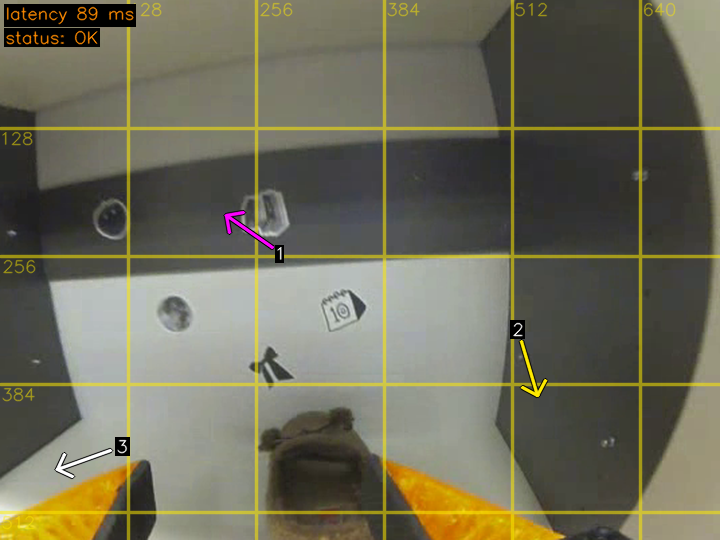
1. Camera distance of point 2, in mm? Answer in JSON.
{"result_mm": 320}
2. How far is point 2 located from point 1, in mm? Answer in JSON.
{"result_mm": 339}
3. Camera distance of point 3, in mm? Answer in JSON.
{"result_mm": 302}
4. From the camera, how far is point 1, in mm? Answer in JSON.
{"result_mm": 397}
